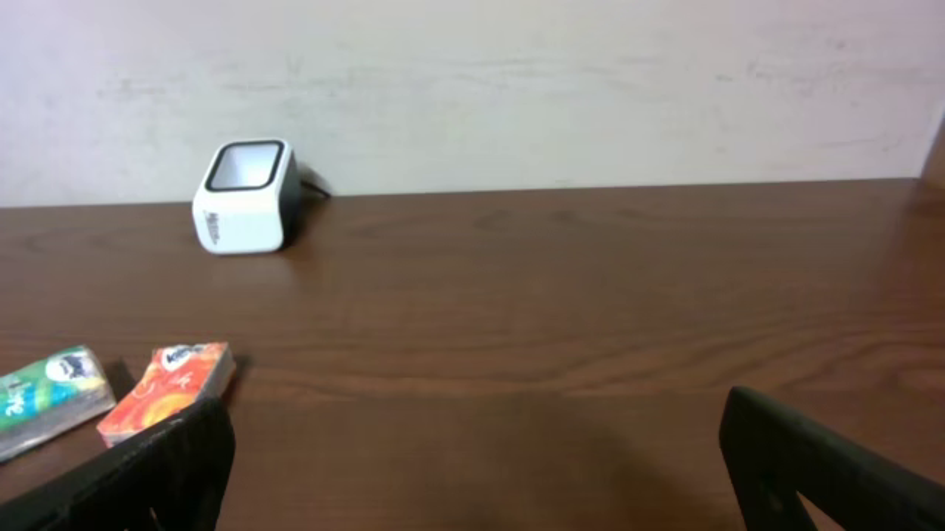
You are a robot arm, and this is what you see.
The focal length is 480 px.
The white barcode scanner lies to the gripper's left.
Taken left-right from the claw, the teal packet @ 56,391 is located 25.9 centimetres left.
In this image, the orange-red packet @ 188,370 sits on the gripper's left.
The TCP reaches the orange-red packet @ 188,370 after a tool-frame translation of 18.1 centimetres left, 11.9 centimetres down and 17.7 centimetres forward.
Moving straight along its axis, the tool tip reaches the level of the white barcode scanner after 38.2 centimetres.
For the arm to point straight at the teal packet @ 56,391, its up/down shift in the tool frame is 12.6 centimetres down.
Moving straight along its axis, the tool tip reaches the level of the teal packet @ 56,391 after 16.4 centimetres.
